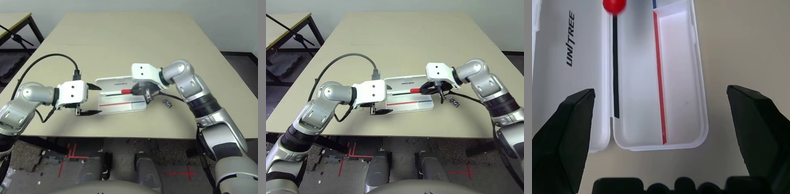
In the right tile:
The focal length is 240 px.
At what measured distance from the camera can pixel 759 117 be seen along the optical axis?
92 mm

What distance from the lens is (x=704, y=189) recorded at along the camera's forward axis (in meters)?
0.064

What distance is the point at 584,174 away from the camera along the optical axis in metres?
0.234

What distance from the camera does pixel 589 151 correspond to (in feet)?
0.668

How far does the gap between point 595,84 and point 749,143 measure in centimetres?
16.0

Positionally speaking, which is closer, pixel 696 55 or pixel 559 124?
pixel 559 124

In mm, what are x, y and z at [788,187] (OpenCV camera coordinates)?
(41, 29, 79)

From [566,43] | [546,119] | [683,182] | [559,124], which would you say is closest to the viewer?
[683,182]

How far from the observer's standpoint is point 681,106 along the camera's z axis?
0.215 meters

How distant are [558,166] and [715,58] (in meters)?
0.172

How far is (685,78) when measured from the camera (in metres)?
0.219

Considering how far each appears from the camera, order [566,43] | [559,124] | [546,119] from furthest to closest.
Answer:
1. [566,43]
2. [546,119]
3. [559,124]

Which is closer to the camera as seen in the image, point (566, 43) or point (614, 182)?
point (614, 182)

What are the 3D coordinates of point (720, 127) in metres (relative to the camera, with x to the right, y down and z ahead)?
(0.050, 0.025, 0.204)

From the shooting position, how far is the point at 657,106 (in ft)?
0.724

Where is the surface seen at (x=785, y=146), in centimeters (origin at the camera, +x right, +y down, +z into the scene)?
(3.9, 1.6, 7.8)

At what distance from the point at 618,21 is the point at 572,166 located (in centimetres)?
19.8

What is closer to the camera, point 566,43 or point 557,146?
point 557,146

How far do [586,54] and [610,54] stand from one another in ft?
0.092

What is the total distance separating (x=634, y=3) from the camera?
9.95 inches

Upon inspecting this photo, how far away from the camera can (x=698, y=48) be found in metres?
0.222

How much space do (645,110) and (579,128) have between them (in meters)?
0.124

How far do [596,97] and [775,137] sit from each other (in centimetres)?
16.9
